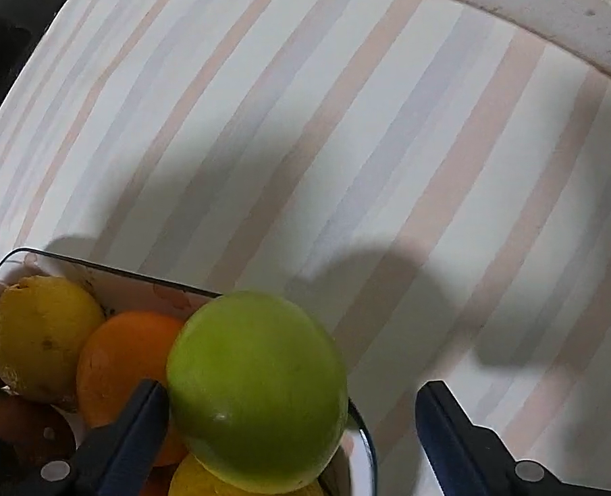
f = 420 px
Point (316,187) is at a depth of 181 millimetres.
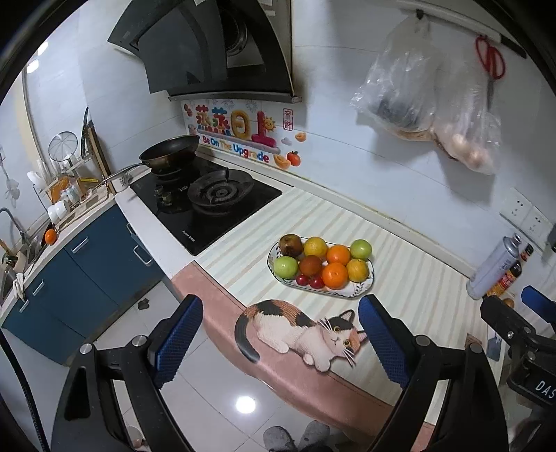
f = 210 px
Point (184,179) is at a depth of 883 millimetres.
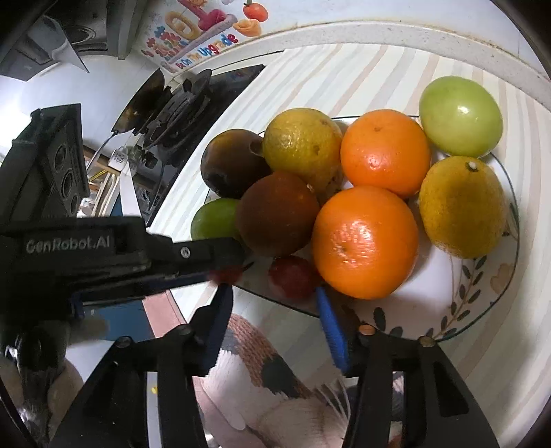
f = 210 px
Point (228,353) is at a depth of 182 millimetres.
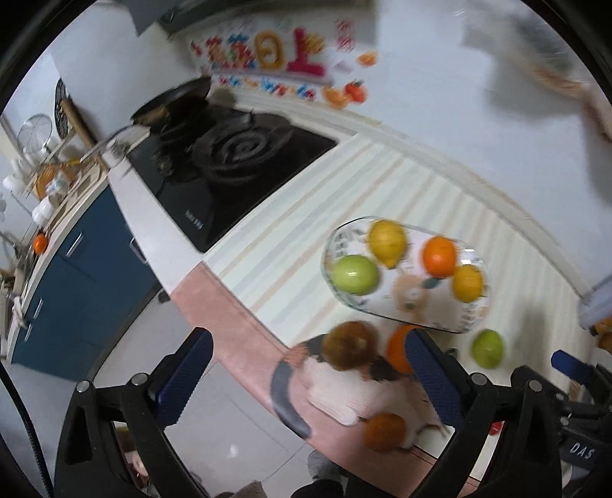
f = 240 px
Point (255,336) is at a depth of 324 millimetres.
